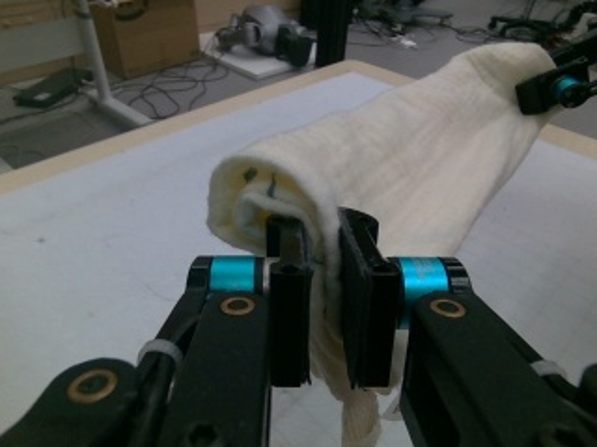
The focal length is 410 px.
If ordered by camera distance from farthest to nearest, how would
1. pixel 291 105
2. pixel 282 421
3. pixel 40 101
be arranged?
pixel 40 101, pixel 291 105, pixel 282 421

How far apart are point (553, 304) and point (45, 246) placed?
15.84 inches

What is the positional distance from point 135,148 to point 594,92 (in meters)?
0.415

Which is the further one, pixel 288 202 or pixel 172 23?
pixel 172 23

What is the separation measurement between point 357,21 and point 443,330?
3.732 m

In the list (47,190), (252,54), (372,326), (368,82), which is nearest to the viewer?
(372,326)

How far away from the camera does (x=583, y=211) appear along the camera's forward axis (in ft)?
1.319

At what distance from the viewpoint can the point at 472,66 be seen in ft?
0.855

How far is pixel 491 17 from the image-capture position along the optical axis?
11.131 ft

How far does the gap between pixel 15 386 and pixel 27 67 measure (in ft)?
8.040

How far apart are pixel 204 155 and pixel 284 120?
127 mm

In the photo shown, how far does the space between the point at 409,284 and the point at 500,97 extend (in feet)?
0.754

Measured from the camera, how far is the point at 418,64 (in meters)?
2.609

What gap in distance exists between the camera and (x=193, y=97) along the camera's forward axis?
6.856 feet

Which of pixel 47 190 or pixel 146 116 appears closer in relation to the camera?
pixel 47 190

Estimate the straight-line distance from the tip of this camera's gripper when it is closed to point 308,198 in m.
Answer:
0.019

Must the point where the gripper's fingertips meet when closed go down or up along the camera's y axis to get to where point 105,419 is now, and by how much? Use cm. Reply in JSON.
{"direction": "down", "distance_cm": 1.7}

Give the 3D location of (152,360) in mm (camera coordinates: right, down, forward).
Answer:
(-23, 21, 62)

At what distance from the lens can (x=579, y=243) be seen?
0.366 meters

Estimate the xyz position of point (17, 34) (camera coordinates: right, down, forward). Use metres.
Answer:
(-1.110, -0.749, 1.532)

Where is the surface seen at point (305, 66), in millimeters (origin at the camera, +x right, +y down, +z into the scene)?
(35, -940, 2416)

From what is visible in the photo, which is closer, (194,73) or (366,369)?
(366,369)

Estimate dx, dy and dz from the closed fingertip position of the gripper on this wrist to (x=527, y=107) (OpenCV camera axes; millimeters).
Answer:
(146, -84, 158)

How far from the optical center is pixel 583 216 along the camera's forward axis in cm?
39.5

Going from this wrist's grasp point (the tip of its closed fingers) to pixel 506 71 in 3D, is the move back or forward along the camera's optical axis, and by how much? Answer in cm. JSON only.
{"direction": "forward", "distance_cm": 15.3}

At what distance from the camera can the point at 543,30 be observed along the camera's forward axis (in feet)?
10.097

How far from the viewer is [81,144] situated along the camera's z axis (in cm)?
169.3
